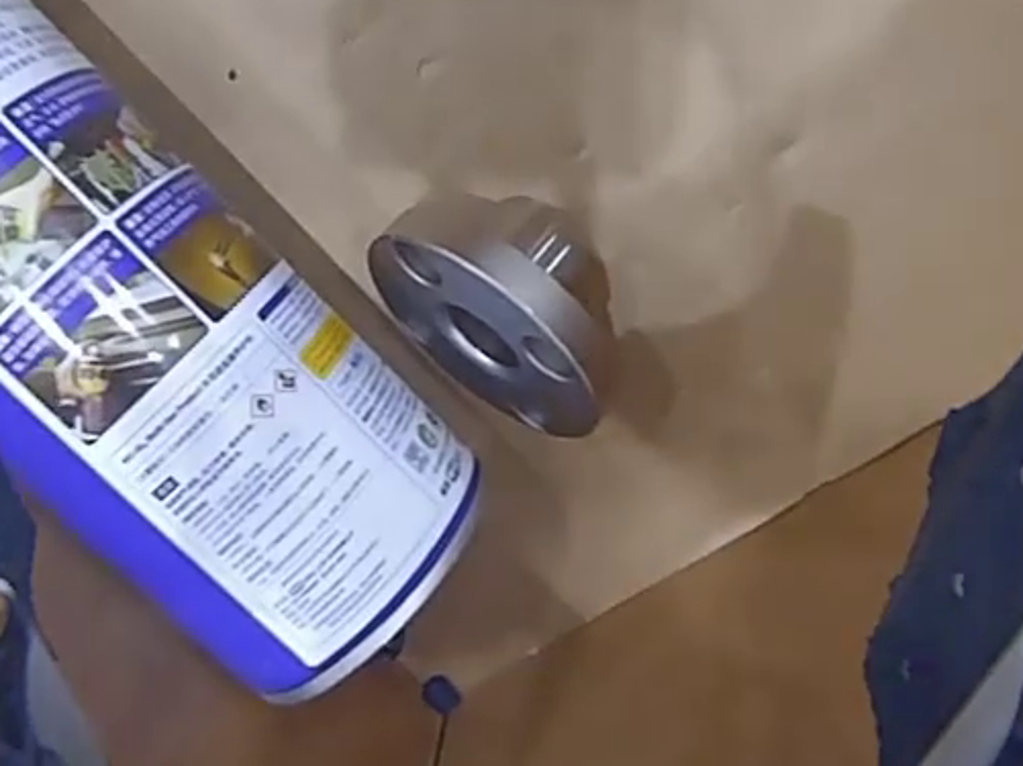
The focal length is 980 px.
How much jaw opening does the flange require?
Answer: The flange is approximately 0.050m in width.
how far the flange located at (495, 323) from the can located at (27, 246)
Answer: A straight line from the flange to the can would be 0.079m long.
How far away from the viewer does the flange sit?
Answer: The z-distance from the camera to the flange is 0.178m.
